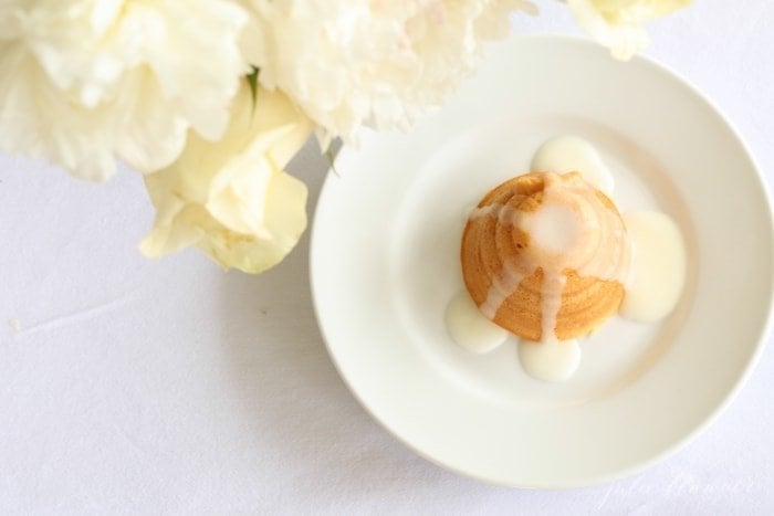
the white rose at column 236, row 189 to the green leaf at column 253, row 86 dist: 39 mm
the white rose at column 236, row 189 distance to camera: 537 mm
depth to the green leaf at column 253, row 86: 537 mm
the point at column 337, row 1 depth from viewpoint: 514 mm
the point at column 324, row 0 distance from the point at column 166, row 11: 56 mm
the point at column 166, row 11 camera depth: 503 mm
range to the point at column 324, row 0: 512 mm
